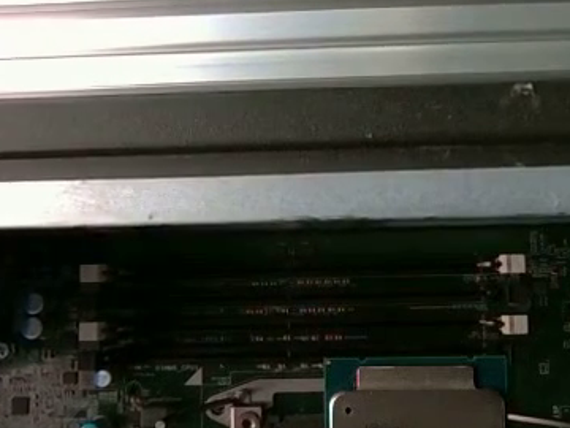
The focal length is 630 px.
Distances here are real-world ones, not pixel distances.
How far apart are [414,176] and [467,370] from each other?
3.41 inches

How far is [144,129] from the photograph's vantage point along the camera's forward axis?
90 mm

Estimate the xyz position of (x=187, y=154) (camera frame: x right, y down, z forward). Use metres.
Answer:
(-0.013, -0.008, 0.090)

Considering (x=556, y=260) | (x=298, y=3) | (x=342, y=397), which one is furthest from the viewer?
(x=298, y=3)

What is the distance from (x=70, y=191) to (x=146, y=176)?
0.43 inches

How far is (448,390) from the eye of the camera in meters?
0.149

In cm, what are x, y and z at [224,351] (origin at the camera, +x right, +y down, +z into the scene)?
(-2.2, 5.0, 23.8)

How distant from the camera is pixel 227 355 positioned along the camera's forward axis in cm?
23.8

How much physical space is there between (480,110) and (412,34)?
195 millimetres

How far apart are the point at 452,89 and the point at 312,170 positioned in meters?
0.022

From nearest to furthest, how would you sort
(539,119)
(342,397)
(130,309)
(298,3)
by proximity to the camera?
1. (539,119)
2. (342,397)
3. (130,309)
4. (298,3)

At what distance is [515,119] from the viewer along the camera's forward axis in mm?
82

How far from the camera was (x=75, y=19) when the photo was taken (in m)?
0.292

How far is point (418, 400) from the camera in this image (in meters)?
0.150

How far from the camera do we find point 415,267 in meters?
0.229

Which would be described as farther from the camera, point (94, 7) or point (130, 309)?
point (94, 7)

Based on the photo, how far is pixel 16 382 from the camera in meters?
0.251

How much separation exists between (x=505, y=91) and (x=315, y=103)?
0.026 meters

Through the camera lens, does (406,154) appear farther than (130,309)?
No

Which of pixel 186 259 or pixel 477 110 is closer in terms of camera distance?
pixel 477 110

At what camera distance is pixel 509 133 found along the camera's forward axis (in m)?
0.082

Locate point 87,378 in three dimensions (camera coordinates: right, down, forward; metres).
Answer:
(-0.072, 0.061, 0.245)
